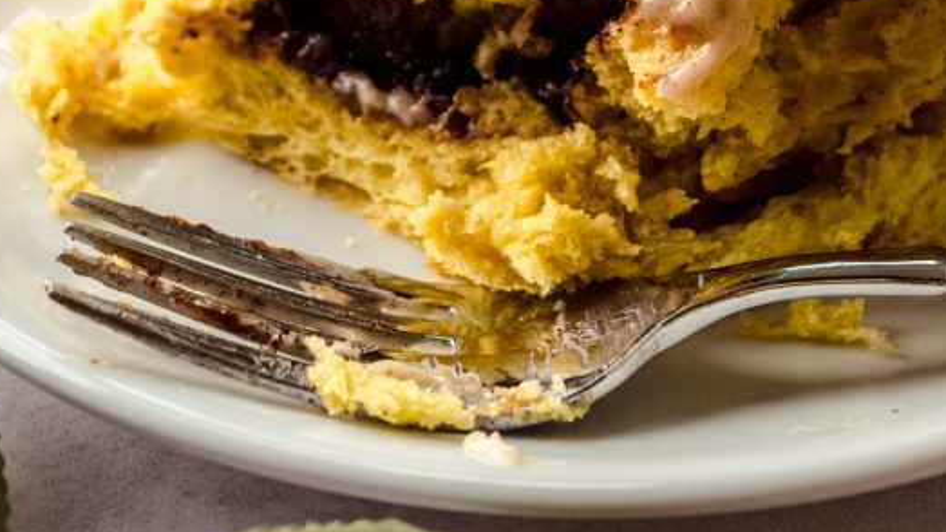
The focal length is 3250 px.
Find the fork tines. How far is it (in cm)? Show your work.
Pixel: (243, 295)
Edges: (62, 259), (454, 344)
Apparent size = sqrt((454 - 62)^2 + (344 - 259)^2) = 401 px
Actual size ≈ 3.4 cm
Distance = focal length * actual size / apparent size = 3250 * 3.4 / 401 = 27.6 cm
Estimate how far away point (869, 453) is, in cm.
25.9
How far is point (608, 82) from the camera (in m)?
0.286
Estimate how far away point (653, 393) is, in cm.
27.4
